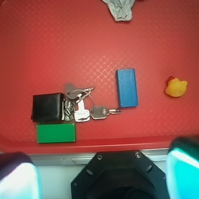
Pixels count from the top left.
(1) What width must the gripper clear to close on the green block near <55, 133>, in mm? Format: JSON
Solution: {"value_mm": 30}
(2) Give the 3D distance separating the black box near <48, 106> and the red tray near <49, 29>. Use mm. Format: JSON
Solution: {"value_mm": 138}
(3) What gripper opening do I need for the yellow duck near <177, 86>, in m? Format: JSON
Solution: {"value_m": 0.031}
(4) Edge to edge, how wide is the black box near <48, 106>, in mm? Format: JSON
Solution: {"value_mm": 50}
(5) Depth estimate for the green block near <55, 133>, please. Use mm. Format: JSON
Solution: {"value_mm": 278}
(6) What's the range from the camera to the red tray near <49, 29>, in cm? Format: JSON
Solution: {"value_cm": 30.5}
